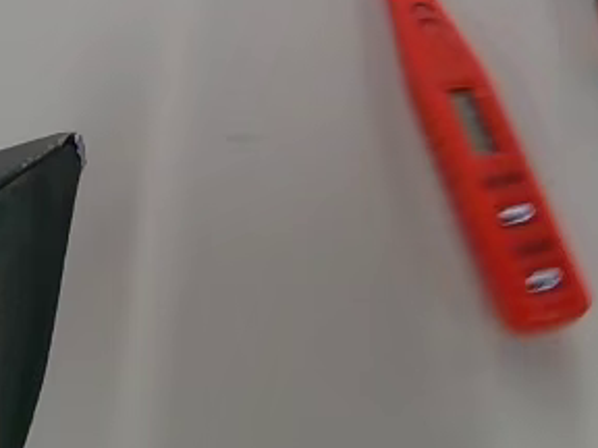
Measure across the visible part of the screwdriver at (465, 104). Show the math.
Physical span: about 1.7 cm
Edge pixels: (422, 124), (494, 92)
Span in the image = sqrt((494 - 422)^2 + (124 - 92)^2) = 79 px
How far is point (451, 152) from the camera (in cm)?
17.0
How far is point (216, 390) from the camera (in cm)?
14.7
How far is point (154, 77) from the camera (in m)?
0.179
